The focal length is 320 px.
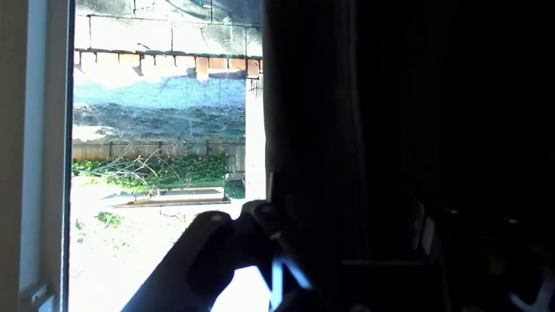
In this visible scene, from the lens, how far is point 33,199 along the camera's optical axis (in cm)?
28.5

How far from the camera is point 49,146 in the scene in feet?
1.008

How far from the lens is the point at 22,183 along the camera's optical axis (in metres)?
0.268

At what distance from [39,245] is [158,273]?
28.4cm

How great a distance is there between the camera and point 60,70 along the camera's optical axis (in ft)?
1.038

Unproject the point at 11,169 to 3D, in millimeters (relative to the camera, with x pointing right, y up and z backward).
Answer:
(-222, -10, -265)

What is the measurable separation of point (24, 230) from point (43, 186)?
48 mm

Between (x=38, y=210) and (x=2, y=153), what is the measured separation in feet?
0.201

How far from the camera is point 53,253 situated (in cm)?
30.4

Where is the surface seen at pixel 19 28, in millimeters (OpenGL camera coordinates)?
(-224, 111, -273)

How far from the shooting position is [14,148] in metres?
0.266

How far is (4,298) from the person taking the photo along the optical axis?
0.256 meters

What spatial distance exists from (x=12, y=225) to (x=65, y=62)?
162mm

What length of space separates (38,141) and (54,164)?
26 mm

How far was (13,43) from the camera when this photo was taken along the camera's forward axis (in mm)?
271

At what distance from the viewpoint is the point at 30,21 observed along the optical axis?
0.281 metres

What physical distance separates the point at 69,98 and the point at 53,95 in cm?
1.7

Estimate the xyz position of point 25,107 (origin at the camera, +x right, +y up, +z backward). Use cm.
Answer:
(-21.8, 4.3, -27.3)
